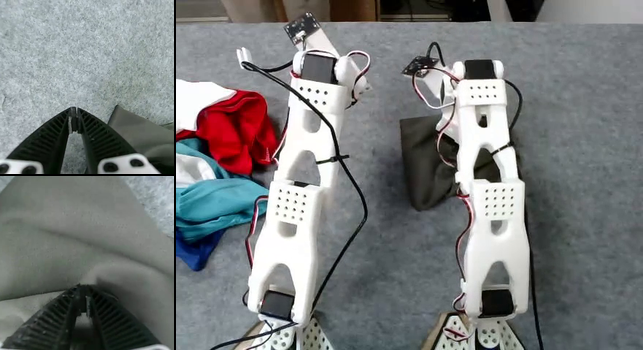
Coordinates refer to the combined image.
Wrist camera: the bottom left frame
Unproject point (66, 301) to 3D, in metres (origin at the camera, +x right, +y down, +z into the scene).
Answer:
(-0.012, 0.022, 0.117)

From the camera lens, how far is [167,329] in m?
0.15

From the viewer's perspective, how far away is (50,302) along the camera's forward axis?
0.369 feet

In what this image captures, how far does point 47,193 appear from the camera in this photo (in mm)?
123

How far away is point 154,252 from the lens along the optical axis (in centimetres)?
13.1

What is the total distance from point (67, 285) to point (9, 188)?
0.07 metres

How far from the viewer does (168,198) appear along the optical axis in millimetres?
127

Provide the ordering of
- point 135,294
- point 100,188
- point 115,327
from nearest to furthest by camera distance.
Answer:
point 115,327 → point 100,188 → point 135,294

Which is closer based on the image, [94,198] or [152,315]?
[94,198]

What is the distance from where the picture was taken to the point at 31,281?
15.0cm

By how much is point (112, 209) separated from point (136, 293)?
0.06 metres

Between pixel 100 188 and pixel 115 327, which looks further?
pixel 100 188

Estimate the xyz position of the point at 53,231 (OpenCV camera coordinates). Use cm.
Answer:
(-2.2, -2.1, 13.2)

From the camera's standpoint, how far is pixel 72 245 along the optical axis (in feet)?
0.45

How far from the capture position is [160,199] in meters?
0.13

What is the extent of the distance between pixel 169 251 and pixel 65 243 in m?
0.07
